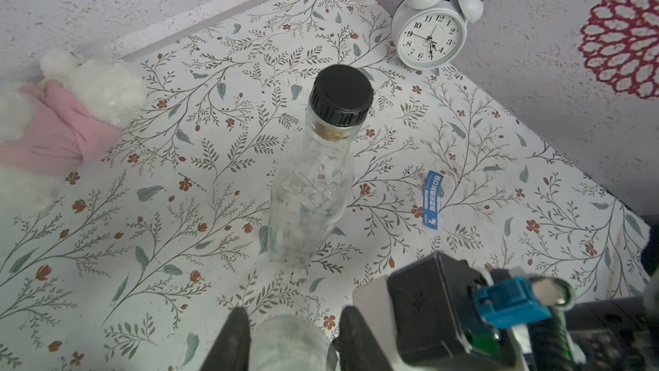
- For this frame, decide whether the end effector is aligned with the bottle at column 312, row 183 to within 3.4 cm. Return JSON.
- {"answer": true}
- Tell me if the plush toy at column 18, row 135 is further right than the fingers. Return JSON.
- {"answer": false}
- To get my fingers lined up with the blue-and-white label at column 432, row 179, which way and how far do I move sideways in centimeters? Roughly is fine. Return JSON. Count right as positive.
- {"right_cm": 19}
